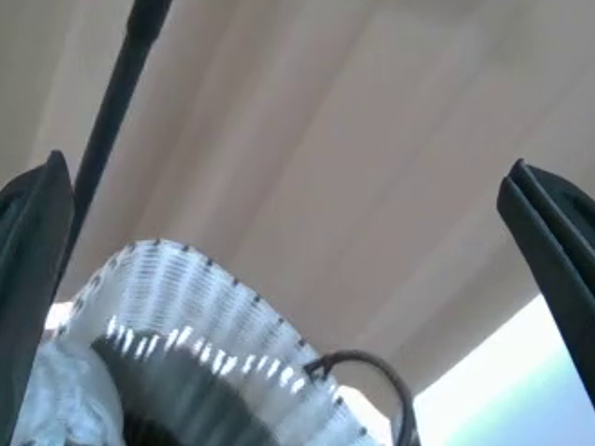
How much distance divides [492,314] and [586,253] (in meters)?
0.906

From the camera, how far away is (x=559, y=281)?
16.6 centimetres

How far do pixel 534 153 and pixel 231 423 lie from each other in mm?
555

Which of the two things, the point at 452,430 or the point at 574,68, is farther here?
the point at 452,430

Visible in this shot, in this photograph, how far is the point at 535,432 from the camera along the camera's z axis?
3.047ft

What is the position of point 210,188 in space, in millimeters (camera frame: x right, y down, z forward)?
(-131, -52, 891)

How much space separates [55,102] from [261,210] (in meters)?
0.339

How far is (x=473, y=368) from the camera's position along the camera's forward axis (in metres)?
1.062

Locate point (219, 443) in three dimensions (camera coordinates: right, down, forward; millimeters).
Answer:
(-101, 284, 769)

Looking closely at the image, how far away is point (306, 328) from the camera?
3.643 feet

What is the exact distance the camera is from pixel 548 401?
0.925 metres

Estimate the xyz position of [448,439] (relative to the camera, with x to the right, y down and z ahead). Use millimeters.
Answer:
(265, 382, 1082)

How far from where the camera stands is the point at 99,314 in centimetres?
67.0

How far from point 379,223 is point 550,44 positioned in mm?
349

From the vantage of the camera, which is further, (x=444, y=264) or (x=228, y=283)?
(x=444, y=264)

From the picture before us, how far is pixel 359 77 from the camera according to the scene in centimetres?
78.6

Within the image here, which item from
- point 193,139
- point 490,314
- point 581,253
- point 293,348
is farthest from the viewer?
point 490,314

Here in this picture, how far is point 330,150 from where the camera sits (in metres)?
0.861

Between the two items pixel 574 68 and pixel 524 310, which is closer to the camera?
pixel 574 68

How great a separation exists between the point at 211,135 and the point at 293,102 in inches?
4.90

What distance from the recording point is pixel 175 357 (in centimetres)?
75.6

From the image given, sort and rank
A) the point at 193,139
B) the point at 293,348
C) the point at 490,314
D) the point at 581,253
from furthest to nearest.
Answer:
the point at 490,314
the point at 193,139
the point at 293,348
the point at 581,253

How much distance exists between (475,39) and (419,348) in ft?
1.834
